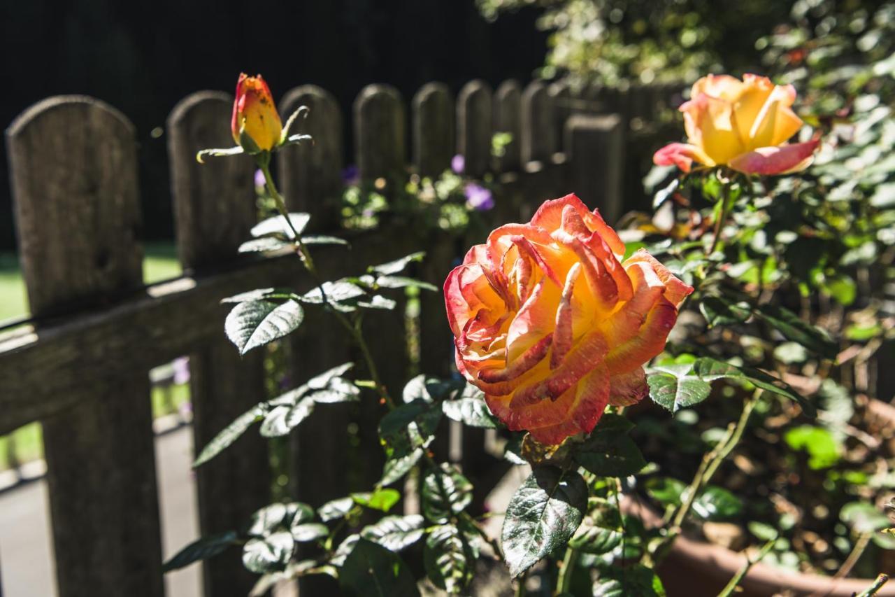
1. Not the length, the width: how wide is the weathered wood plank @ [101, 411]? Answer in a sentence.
The weathered wood plank @ [101, 411] is roughly 3.9 inches across.
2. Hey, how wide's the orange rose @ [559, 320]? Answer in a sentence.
Measured across, the orange rose @ [559, 320] comes to 3.6 inches.
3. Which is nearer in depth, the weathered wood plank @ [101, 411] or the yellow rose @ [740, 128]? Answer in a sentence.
Between the weathered wood plank @ [101, 411] and the yellow rose @ [740, 128], the one that comes first in depth is the yellow rose.
